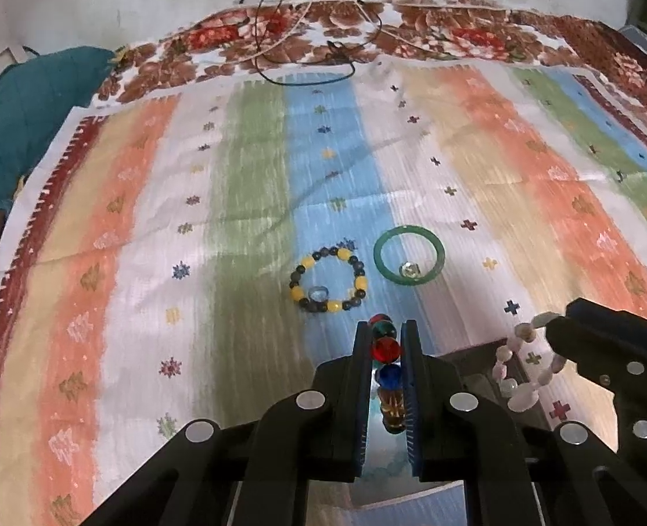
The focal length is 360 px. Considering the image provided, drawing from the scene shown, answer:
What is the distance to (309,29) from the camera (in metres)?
0.76

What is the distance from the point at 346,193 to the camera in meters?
0.42

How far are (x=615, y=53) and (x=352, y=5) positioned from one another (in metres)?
0.82

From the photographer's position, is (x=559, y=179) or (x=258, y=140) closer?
(x=559, y=179)

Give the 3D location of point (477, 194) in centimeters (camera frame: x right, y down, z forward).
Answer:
(19.1, -8.5, 41.0)

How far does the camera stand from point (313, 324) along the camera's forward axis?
0.33 metres

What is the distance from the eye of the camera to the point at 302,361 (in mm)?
304

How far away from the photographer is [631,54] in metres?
0.67

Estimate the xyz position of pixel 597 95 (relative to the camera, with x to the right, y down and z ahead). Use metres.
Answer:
(0.650, -0.411, 0.608)

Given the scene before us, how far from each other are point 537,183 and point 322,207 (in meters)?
0.29

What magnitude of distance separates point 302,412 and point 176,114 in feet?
2.16

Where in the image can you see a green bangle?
(409, 253)

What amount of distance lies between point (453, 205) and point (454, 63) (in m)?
0.48

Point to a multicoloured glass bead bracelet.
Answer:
(384, 350)

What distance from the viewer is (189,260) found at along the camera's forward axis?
385 millimetres

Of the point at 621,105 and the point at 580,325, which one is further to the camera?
the point at 621,105

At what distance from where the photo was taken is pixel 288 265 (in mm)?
372

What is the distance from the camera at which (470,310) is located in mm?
319
